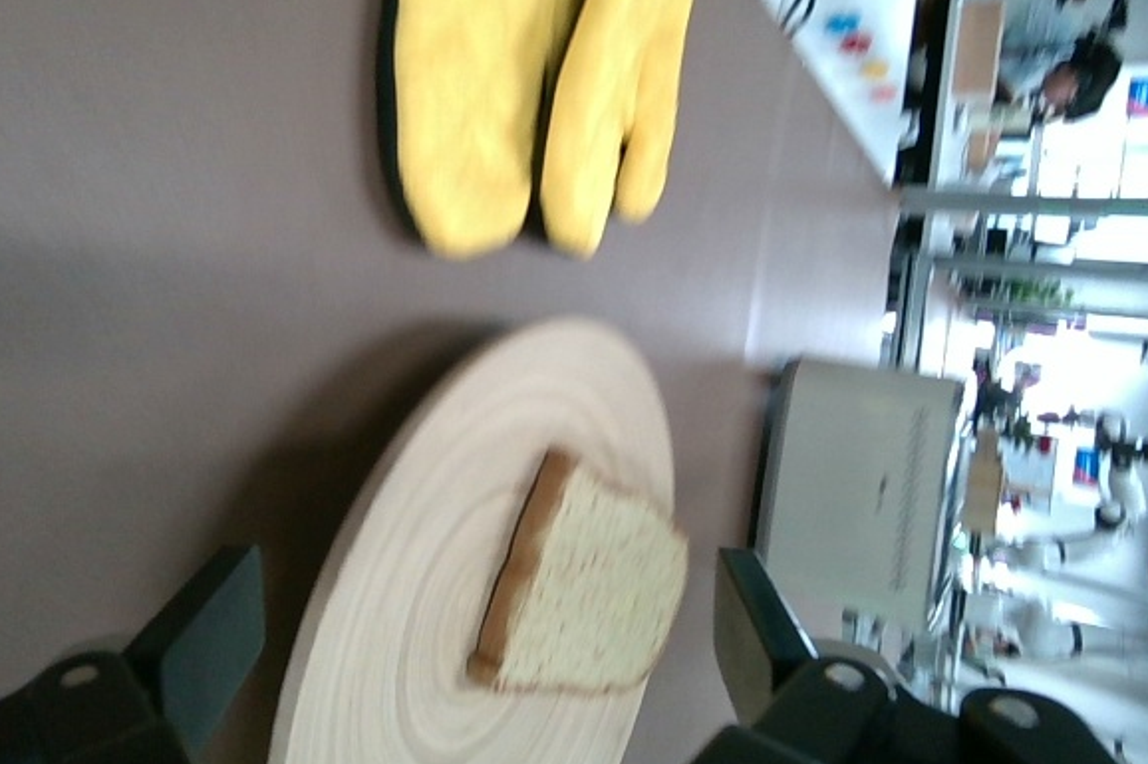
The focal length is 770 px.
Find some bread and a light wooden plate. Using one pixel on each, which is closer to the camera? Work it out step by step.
Bread: pixel (590, 586), depth ≈ 39.7 cm
Light wooden plate: pixel (378, 691), depth ≈ 29.1 cm
Depths: 29.1 < 39.7
Closer: light wooden plate
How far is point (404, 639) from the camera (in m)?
0.306
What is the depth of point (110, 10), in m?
0.206
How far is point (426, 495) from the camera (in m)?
0.296
